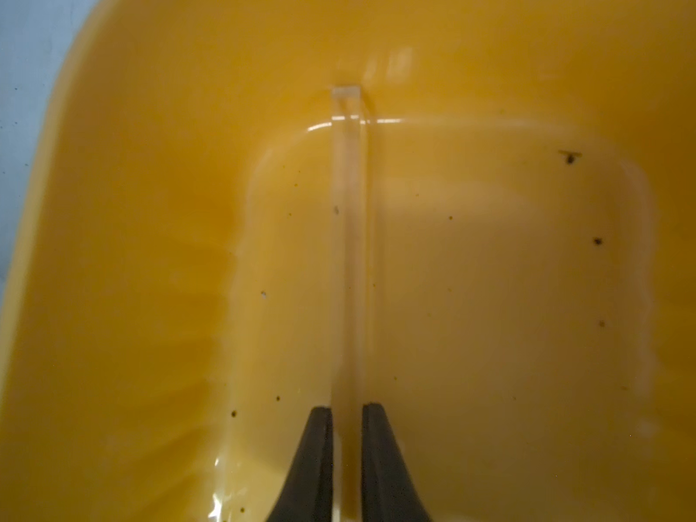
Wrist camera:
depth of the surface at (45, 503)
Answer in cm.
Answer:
Somewhere near 7 centimeters.
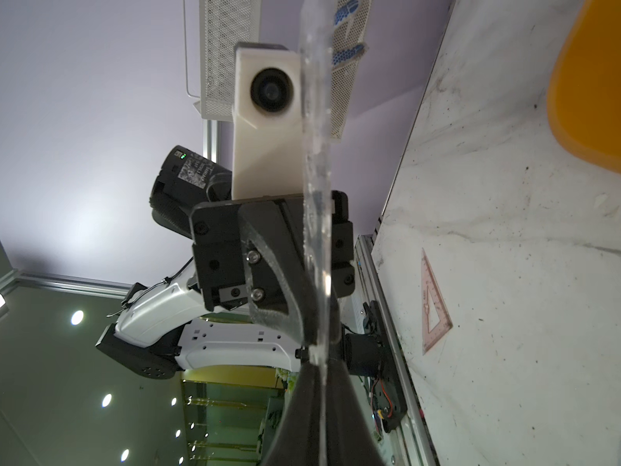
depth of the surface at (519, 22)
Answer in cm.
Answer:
Somewhere near 25 centimeters.
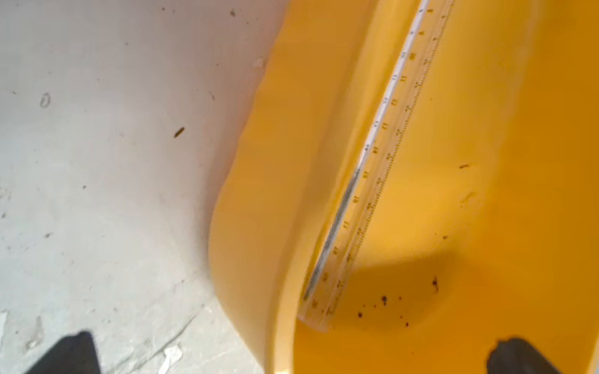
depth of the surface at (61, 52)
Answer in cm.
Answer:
Somewhere near 14 centimeters.
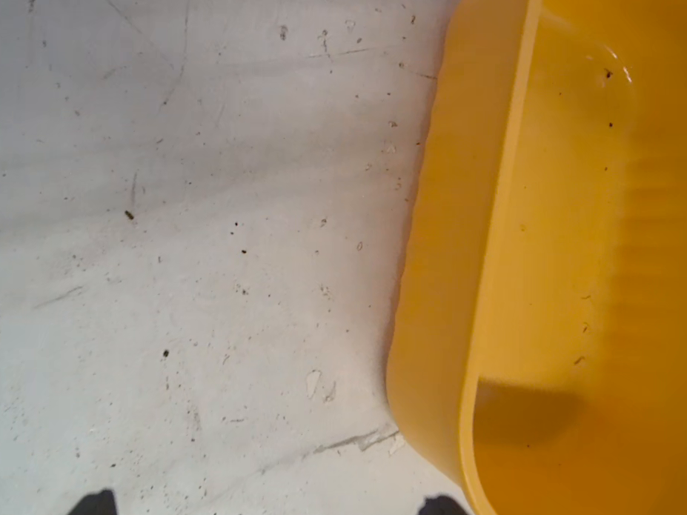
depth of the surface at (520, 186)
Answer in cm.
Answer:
Somewhere near 28 centimeters.
